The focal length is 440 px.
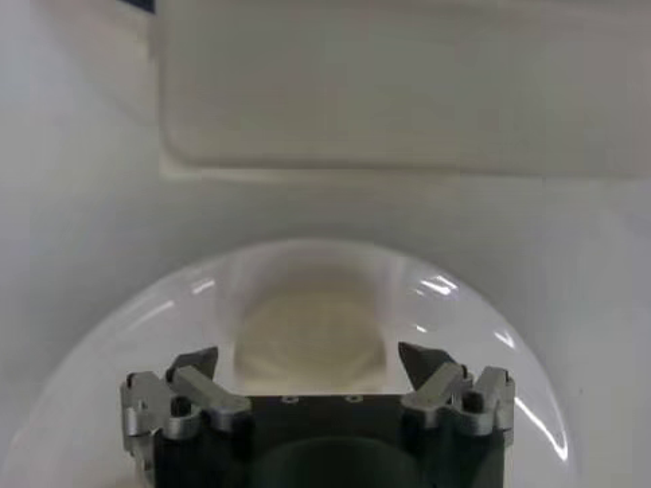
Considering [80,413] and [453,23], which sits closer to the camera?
[80,413]

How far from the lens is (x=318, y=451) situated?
131 mm

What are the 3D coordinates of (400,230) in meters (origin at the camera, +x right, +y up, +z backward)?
(0.043, 0.008, -0.267)

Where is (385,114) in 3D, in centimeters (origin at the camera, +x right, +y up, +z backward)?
(3.4, 7.5, -26.3)

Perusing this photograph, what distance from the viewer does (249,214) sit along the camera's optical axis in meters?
0.25

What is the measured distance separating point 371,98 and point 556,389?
216 mm

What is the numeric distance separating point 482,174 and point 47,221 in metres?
0.25

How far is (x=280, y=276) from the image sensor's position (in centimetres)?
22.8

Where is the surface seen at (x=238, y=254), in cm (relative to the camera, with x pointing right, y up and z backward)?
(-4.4, -0.5, -22.0)

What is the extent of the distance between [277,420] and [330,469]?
2.9cm

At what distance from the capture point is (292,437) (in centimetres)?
14.0

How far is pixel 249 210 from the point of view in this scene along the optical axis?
246 mm

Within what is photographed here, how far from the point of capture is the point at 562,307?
0.29m

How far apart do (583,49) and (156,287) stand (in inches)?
11.78

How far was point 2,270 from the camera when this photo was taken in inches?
8.47

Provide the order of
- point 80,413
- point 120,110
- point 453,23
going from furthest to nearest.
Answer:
point 453,23, point 120,110, point 80,413

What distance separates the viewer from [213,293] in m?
0.22

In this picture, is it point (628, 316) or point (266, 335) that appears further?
point (628, 316)

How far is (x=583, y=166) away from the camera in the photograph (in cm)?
29.6

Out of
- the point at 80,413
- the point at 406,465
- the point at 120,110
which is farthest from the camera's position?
the point at 120,110

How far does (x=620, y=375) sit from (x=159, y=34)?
1.156ft

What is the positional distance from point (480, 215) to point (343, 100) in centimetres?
10.9
